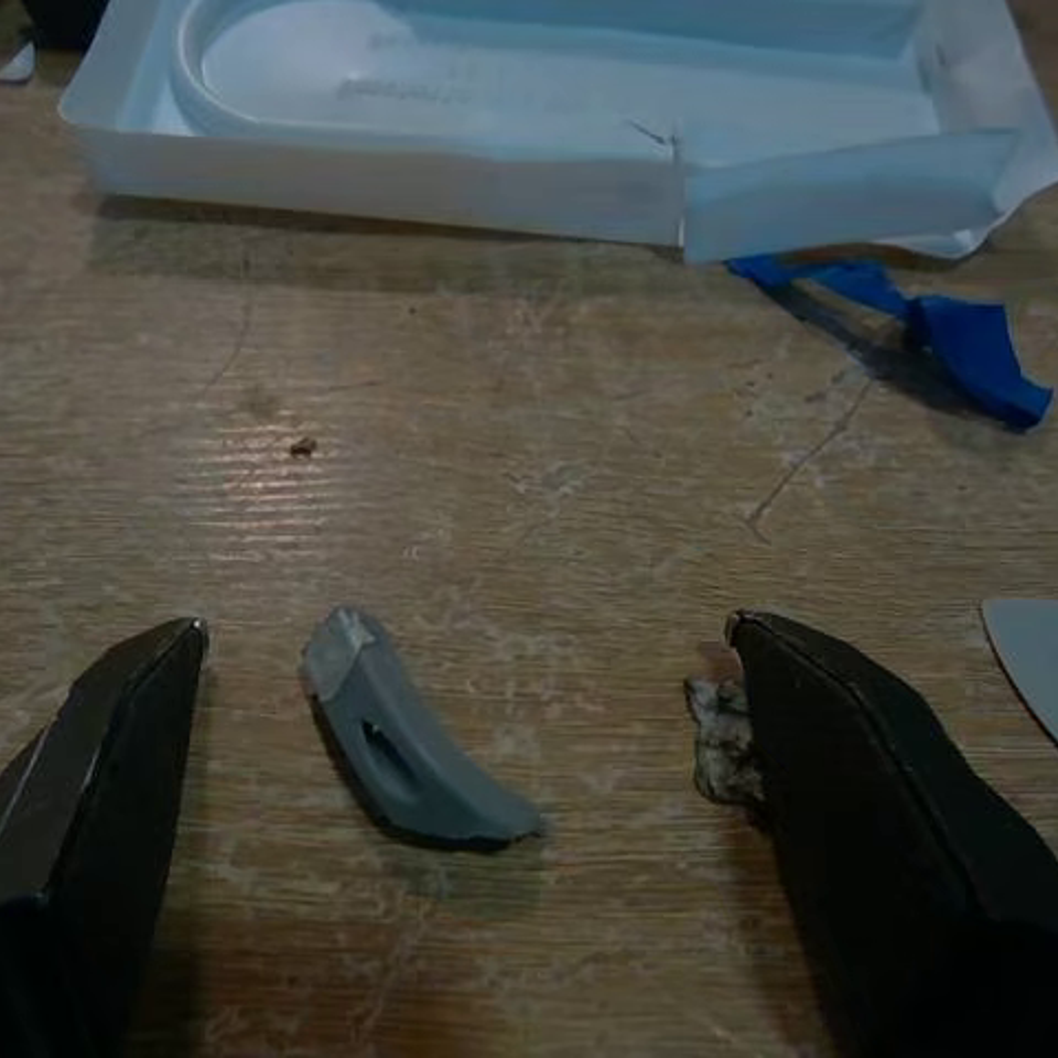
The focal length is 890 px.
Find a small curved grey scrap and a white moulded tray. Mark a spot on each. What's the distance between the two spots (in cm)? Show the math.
Small curved grey scrap: pixel (406, 748), depth ~ 9.5 cm
White moulded tray: pixel (578, 131), depth ~ 16.5 cm
Gap in the image plane ~ 10.2 cm
Depth gap = 16.5 - 9.5 = 7.0 cm
Straight-line distance = sqrt(gap in the image plane**2 + depth gap**2) = sqrt(10.2**2 + 7.0**2) = 12.4 cm
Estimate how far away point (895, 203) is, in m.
0.150
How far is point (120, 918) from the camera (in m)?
0.075
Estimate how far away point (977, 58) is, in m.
0.173
